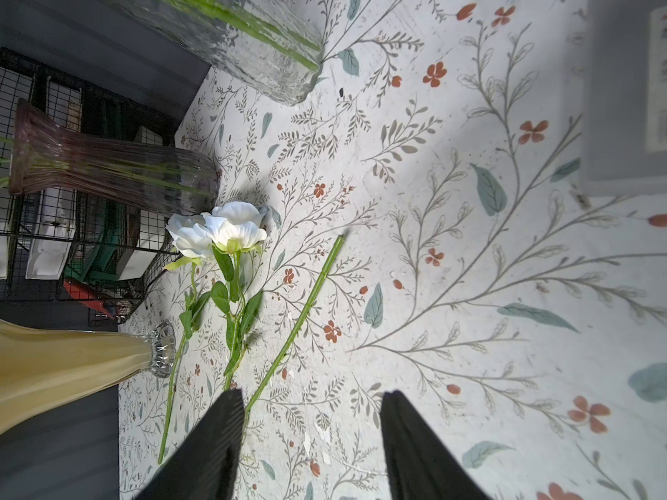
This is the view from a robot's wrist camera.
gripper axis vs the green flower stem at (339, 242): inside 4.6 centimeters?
yes
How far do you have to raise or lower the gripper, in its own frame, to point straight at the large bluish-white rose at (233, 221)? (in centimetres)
down: 2.8
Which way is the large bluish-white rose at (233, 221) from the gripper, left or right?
left
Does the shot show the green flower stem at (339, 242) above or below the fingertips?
above
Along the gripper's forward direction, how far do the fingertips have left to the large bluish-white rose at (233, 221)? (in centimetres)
22.3
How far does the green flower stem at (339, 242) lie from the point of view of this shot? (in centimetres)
24.6
